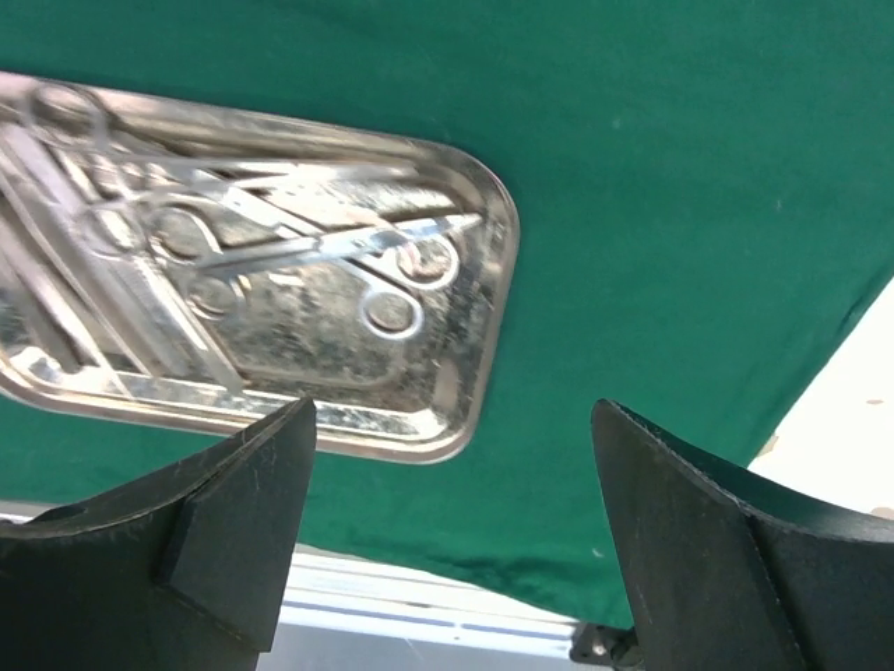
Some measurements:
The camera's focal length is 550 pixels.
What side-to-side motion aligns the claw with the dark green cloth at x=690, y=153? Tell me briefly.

Should be 8.5 cm to the right.

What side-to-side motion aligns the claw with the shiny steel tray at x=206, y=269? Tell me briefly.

Should be 10.8 cm to the left.

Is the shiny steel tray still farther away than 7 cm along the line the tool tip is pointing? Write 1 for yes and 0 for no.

1

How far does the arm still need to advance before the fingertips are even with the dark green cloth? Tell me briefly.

Something like 9.8 cm.

